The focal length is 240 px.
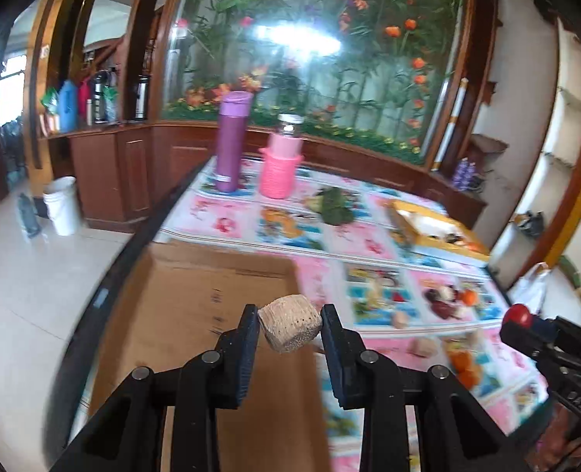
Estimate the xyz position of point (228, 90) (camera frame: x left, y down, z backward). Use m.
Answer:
(0.350, -0.828, -1.142)

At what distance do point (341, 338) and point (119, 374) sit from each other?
23.6 cm

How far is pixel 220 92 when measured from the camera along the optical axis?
3.744 feet

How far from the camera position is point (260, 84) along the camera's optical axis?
44.93 inches

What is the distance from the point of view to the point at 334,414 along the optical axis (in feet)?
0.64

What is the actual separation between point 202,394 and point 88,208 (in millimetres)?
1872

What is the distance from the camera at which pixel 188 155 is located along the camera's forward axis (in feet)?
4.24

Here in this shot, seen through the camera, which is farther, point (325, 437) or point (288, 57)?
point (288, 57)

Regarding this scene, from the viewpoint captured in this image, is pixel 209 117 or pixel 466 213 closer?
pixel 209 117

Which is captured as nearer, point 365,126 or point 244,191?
point 244,191

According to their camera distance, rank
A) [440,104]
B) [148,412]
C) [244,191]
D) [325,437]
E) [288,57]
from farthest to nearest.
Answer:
[440,104] > [288,57] > [244,191] > [325,437] > [148,412]

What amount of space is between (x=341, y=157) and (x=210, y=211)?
1110mm

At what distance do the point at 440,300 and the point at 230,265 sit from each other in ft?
1.20

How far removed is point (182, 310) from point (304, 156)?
49.09 inches

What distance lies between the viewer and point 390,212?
1.958 feet

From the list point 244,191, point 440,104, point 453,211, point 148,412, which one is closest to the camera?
point 148,412

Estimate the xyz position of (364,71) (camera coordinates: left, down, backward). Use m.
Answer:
(-0.444, -0.996, -1.139)

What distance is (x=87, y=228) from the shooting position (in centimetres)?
131.9

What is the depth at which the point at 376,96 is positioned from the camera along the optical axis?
1237 millimetres

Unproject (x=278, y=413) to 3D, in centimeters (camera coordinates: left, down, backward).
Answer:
(1.2, 17.2, -18.6)

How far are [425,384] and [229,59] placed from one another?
1494 mm

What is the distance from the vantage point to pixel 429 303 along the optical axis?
0.36 metres

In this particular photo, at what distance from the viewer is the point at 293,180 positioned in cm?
53.0
